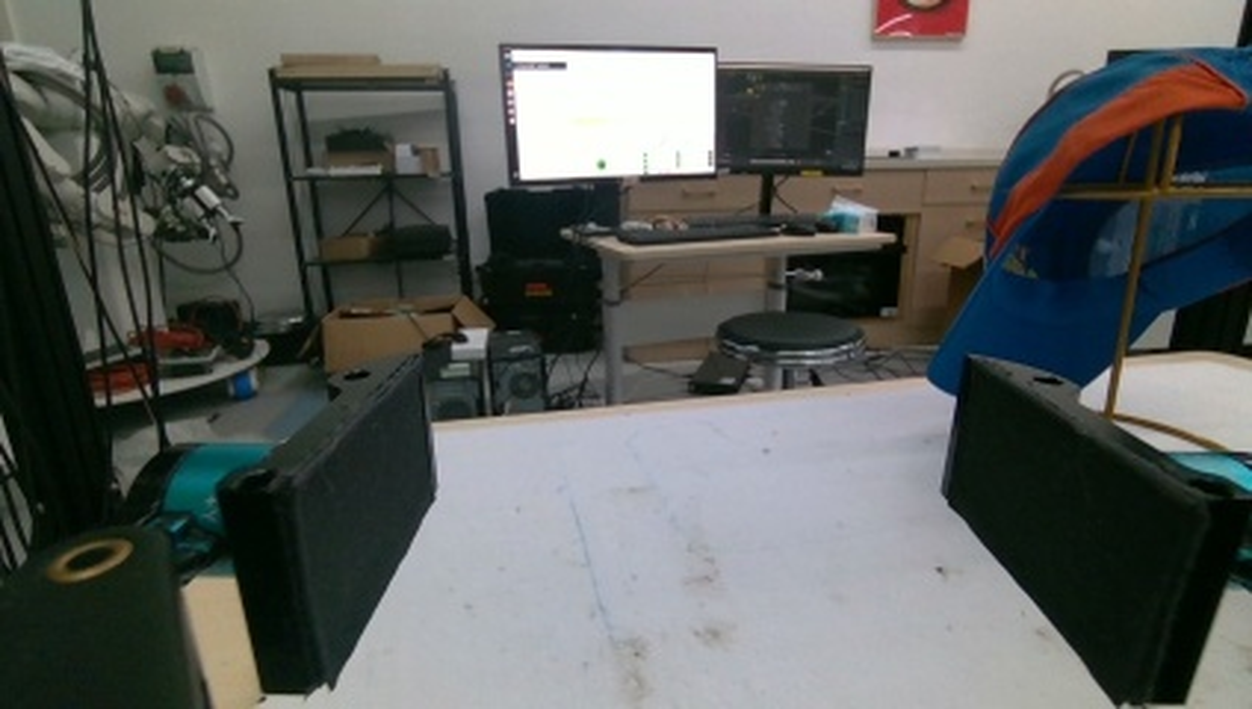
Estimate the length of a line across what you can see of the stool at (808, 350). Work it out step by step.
Physical size ≈ 29.4 cm
Endpoints: (719, 350), (863, 350)
Size in the image = 863 - 719 = 144 px
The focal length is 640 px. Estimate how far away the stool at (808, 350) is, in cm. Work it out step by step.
Depth = focal length · physical size / size in the image = 640 · 29.4 / 144 = 130.7 cm
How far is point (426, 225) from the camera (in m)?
3.12
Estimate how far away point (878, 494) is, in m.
0.38
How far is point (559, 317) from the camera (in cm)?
295.0
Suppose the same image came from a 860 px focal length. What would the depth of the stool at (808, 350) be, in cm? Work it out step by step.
Depth = focal length · physical size / size in the image = 860 · 29.4 / 144 = 175.6 cm
